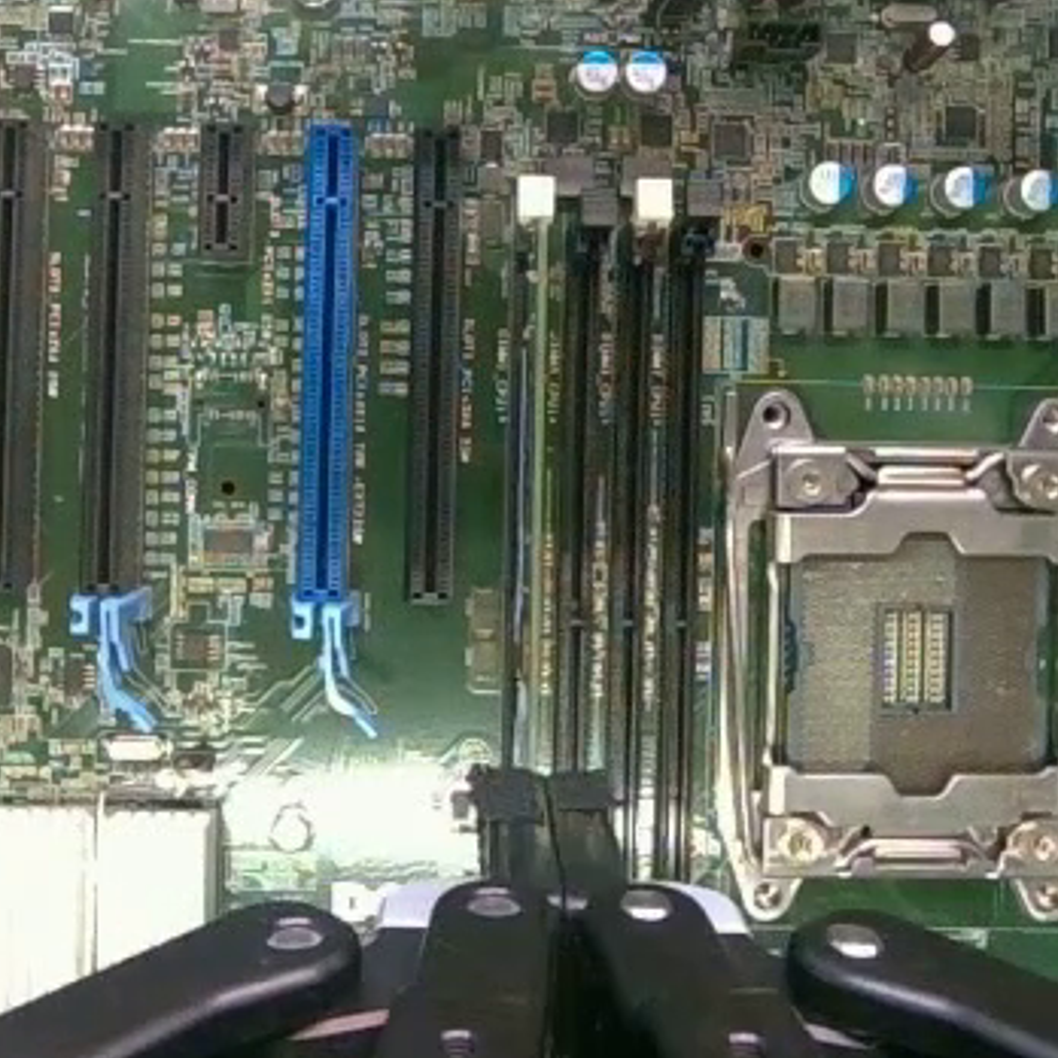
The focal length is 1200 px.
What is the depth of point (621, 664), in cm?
23.3
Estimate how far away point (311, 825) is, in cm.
23.2
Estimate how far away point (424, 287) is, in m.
0.232
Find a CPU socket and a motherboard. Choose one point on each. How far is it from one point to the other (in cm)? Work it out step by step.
CPU socket: pixel (916, 655), depth: about 23.3 cm
Motherboard: pixel (752, 372), depth: about 23.5 cm
Offset in the image plane: about 6.4 cm
Depth offset = 23.5 - 23.3 = 0.2 cm
Straight-line distance = sqrt(offset in the image plane^2 + depth offset^2) = sqrt(6.4^2 + 0.2^2) = 6.4 cm
